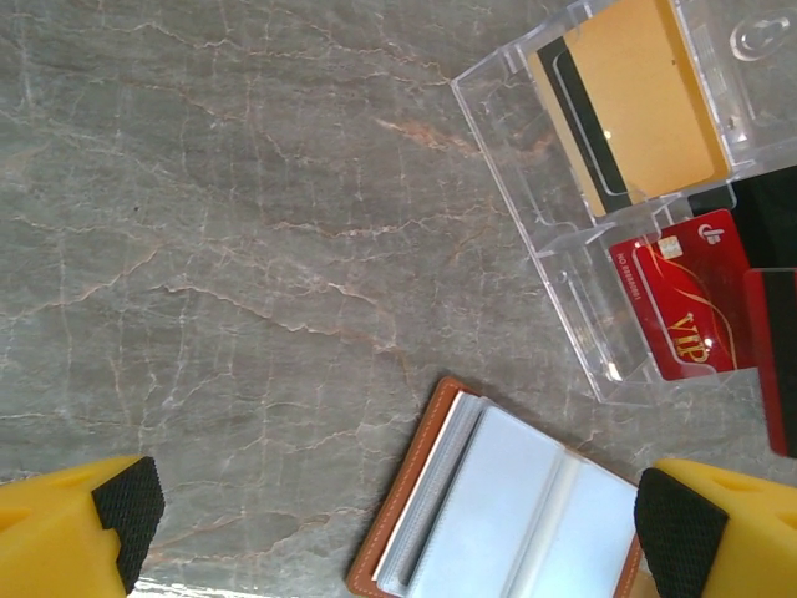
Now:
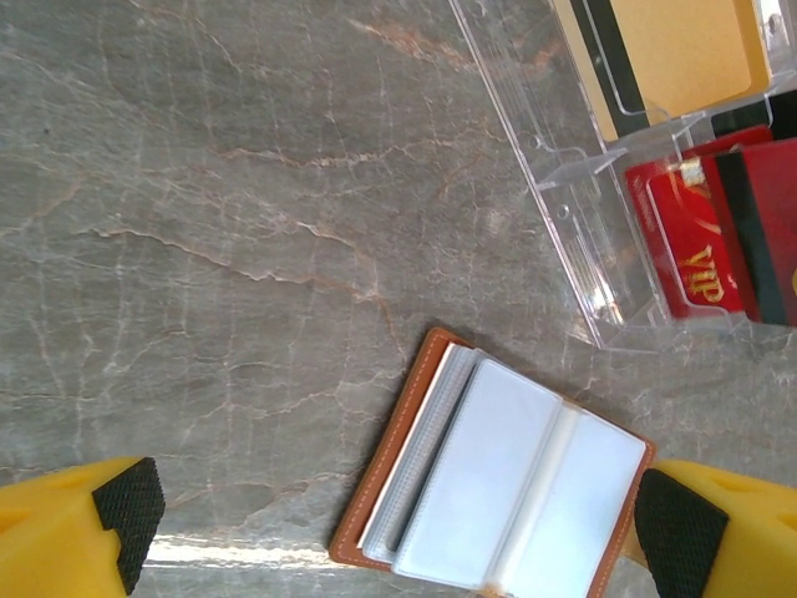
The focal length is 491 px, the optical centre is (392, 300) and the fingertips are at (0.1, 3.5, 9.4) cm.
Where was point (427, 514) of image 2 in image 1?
[437, 550]
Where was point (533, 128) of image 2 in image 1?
[532, 205]
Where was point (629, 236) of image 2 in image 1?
[623, 299]
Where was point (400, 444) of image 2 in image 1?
[413, 482]
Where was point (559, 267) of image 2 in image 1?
[559, 326]
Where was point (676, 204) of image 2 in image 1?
[658, 275]
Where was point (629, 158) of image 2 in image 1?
[617, 231]
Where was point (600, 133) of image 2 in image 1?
[590, 210]
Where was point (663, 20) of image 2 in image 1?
[635, 119]
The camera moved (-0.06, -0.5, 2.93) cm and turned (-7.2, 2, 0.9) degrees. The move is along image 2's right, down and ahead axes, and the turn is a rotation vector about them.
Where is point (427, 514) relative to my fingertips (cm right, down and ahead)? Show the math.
Same point in image 1: (437, 550)
Lens distortion: small
Corrected for the turn = (437, 550) rotated by (7.2, -2, -0.9) degrees = (421, 476)
Disparity in y = 476 - 514 = -38 px
Pixels from centre = 476 - 300 = 176 px
Depth = (focal length * move down - pixels from centre * move ahead) / disparity = (491 * (-0.5) - 176 * 2.93) / (-38) = (-245.5 - 515.68) / (-38) = -761.18 / (-38) = 20.0 cm
Right of the camera = (x - centre x) * depth / focal length = (427 - 392) * 20.0 / 491 = 1.4 cm
Down from the camera = (y - centre y) * depth / focal length = (514 - 300) * 20.0 / 491 = 8.7 cm
From the fingertips = (right, down, depth) - fingertips = (1.4, 8.7, 20.0) - (0.1, 3.5, 9.4) = (1.3, 5.2, 10.6) cm
Would the fingertips close on that exact spot? no
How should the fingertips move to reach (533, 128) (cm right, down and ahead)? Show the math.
Same point in image 1: (532, 205)
Lens distortion: small
Corrected for the turn = (532, 205) rotated by (7.2, -2, -0.9) degrees = (516, 138)
Disparity in x = 516 - 533 = -17 px
Pixels from centre = 516 - 392 = 124 px
Depth = (focal length * move right - pixels from centre * move ahead) / disparity = (491 * (-0.06) - 124 * 2.93) / (-17) = (-29.46 - 363.32) / (-17) = -392.78 / (-17) = 23.1 cm
Right of the camera = (x - centre x) * depth / focal length = (533 - 392) * 23.1 / 491 = 6.6 cm
Down from the camera = (y - centre y) * depth / focal length = (128 - 300) * 23.1 / 491 = -8.1 cm
From the fingertips = (right, down, depth) - fingertips = (6.6, -8.1, 23.1) - (0.1, 3.5, 9.4) = (6.5, -11.6, 13.7) cm
Would the fingertips close on that exact spot? no
